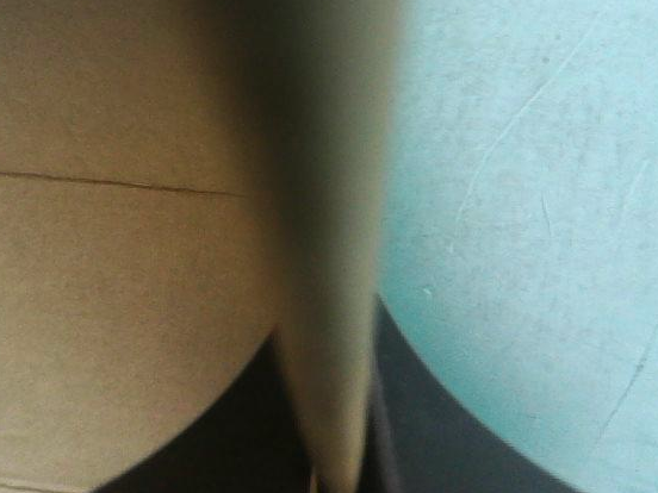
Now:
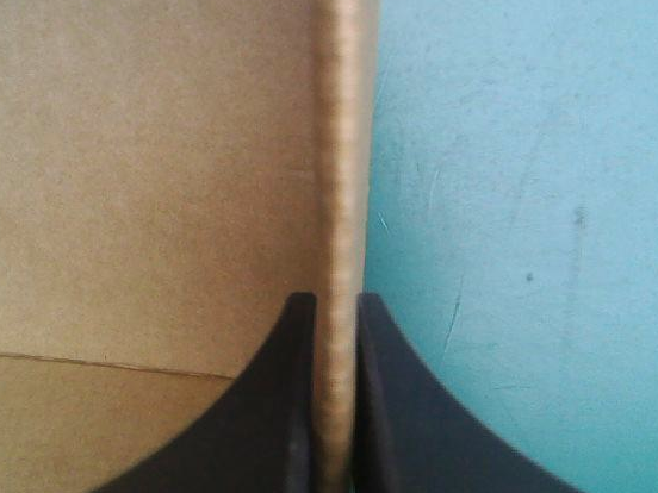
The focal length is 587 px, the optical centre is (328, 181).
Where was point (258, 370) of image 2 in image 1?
on the gripper
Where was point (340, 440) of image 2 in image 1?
moved
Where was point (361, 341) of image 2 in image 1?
on the gripper
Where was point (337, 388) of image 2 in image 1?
moved
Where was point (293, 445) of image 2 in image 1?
on the gripper
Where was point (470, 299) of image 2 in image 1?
[636, 347]
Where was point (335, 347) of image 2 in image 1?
moved
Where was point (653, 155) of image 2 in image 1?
out of view
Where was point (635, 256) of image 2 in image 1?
out of view
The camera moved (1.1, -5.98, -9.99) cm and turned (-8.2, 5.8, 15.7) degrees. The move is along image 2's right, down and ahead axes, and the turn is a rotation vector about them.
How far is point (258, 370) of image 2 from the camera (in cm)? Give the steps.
Same point in image 1: it moves with the camera, so can't triangulate
Estimated depth ≈ 8.8 cm
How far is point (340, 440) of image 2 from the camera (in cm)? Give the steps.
Same point in image 1: it moved, so can't triangulate
Estimated depth ≈ 9.5 cm
